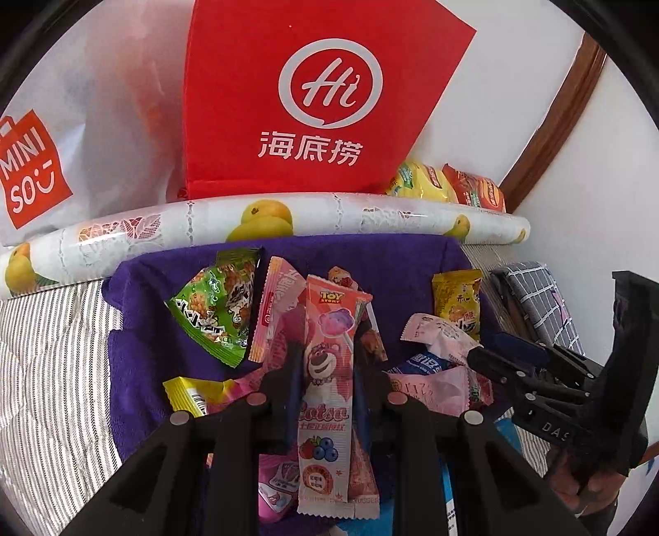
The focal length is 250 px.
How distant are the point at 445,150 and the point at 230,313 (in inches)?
17.79

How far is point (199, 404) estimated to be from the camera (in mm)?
108

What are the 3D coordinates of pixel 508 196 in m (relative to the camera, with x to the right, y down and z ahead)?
(0.478, -0.235, 0.505)

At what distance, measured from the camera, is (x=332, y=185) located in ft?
0.803

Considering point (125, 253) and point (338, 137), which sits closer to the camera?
point (125, 253)

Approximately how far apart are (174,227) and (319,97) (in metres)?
0.148

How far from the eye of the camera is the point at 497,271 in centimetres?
31.4

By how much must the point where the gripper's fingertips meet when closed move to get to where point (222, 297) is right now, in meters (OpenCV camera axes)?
(-0.059, -0.029, 0.007)

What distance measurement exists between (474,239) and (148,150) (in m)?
0.415

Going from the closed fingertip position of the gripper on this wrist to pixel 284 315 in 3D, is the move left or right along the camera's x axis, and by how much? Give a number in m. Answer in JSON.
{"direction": "left", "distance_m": 0.024}

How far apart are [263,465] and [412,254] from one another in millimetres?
243

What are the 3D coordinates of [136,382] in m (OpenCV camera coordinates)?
(-0.110, 0.056, 0.110)

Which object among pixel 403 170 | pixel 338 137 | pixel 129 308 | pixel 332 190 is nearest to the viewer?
pixel 129 308

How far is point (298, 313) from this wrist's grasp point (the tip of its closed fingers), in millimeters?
29

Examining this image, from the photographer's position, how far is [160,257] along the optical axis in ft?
0.524

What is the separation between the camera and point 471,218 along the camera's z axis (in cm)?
29.5

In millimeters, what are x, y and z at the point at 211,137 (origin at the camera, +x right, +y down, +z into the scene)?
(-91, -119, 163)

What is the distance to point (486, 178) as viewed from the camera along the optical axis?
1.413 feet

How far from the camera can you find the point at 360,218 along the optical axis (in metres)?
0.221

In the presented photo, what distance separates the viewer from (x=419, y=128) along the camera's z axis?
0.672 feet

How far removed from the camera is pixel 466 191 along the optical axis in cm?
38.9

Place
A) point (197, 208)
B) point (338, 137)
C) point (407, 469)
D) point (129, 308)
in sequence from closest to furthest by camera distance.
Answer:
point (407, 469)
point (129, 308)
point (197, 208)
point (338, 137)

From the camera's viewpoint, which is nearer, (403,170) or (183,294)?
(183,294)

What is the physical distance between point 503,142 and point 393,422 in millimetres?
610

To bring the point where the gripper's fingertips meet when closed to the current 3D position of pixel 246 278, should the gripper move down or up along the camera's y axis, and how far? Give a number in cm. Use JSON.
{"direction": "up", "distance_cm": 4.0}

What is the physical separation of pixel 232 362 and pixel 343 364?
0.099m

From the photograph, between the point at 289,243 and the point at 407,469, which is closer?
the point at 407,469
